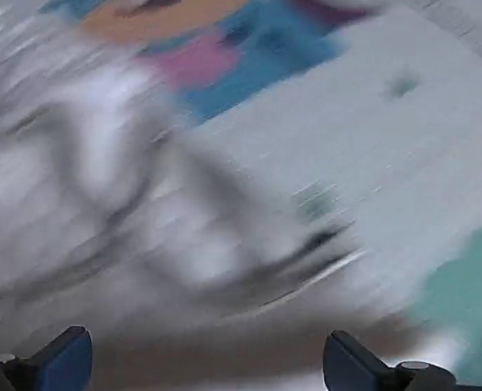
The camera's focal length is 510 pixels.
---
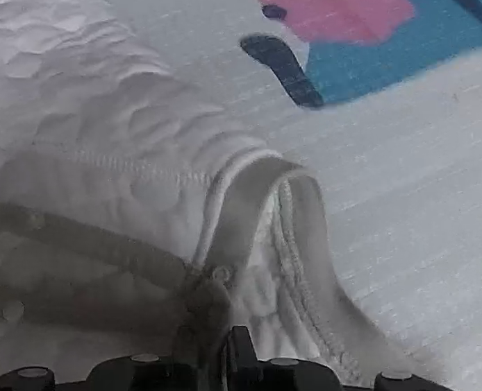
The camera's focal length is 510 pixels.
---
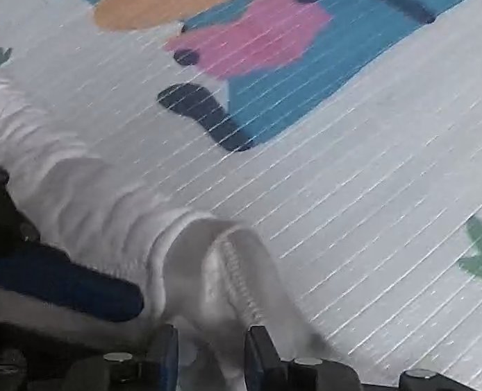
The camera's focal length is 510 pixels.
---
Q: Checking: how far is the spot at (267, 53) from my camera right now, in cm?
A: The spot at (267, 53) sits about 26.1 cm away.
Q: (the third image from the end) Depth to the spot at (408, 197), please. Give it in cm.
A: Maybe 32.9 cm.
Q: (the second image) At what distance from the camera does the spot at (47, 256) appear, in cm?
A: I'd estimate 18.8 cm.
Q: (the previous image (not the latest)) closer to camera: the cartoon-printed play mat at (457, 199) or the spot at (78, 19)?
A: The cartoon-printed play mat at (457, 199) is closer to the camera.
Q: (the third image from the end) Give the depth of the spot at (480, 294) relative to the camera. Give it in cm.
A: That's 28.7 cm.
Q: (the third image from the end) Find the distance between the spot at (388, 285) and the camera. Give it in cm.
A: About 29.1 cm.
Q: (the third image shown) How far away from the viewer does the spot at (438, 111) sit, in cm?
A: Close to 22.2 cm.
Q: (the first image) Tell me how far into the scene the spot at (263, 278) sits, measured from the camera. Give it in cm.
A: Its depth is about 29.1 cm.
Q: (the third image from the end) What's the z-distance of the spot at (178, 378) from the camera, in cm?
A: 25.3 cm.
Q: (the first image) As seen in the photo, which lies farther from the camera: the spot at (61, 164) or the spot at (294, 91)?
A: Probably the spot at (294, 91).
